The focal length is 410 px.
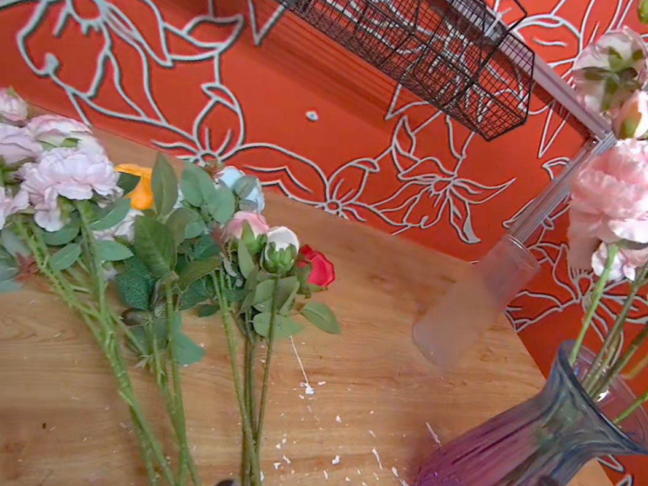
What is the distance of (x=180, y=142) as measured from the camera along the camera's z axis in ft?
2.214

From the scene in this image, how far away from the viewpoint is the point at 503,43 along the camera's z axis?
64.1 cm

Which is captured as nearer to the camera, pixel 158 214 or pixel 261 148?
pixel 158 214

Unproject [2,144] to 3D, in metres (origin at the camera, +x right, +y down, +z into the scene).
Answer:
(-0.263, -0.075, 0.393)

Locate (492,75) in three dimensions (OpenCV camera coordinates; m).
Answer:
(0.297, -0.273, 0.697)

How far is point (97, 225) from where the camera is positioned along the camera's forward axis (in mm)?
417

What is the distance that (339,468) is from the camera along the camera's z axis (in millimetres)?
403

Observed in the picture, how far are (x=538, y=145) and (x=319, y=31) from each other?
50.9 cm

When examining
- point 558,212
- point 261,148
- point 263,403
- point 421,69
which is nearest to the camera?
point 263,403

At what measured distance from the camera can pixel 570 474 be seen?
1.040ft

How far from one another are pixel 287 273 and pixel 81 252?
22.0 centimetres

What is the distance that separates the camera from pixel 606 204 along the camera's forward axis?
0.797 ft

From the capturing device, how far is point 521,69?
2.211 ft

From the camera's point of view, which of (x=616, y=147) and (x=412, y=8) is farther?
(x=412, y=8)

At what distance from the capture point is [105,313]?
37.5 centimetres

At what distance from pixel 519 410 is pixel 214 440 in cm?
27.4

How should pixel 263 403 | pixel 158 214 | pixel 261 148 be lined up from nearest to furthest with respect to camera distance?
1. pixel 263 403
2. pixel 158 214
3. pixel 261 148

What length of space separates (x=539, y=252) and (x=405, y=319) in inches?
18.35

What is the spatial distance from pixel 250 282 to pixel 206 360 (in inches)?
3.84

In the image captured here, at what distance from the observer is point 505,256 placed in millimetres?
533

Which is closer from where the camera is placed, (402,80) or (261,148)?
(402,80)

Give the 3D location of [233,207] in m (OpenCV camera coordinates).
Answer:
(-0.105, -0.040, 0.531)

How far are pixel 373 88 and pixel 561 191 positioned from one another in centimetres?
51.2
